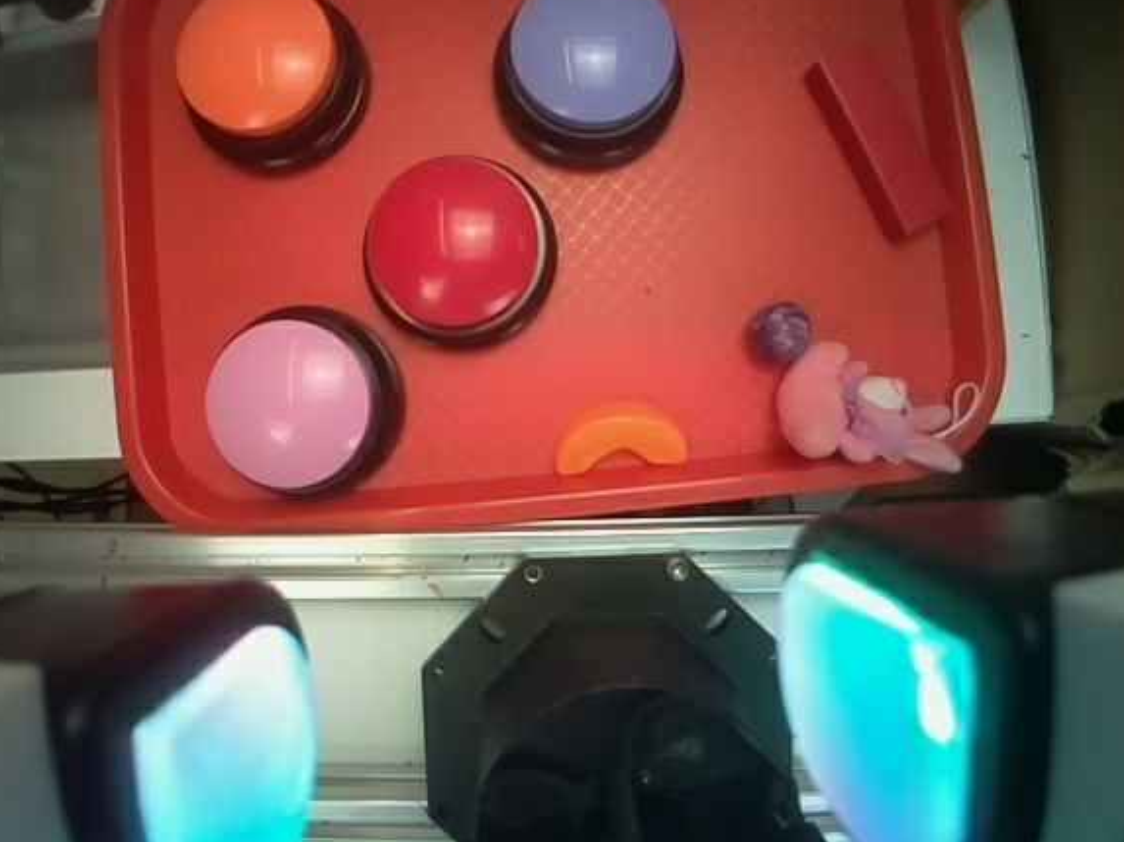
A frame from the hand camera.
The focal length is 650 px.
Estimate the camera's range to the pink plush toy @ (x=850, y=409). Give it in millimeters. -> 276 millimeters.
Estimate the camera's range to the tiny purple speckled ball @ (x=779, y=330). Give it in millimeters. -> 278 millimeters.
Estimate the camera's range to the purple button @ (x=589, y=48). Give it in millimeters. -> 269 millimeters.
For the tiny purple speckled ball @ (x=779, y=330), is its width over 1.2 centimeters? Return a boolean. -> True
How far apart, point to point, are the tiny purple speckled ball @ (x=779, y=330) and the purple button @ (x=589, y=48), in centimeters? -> 14.5 centimeters.
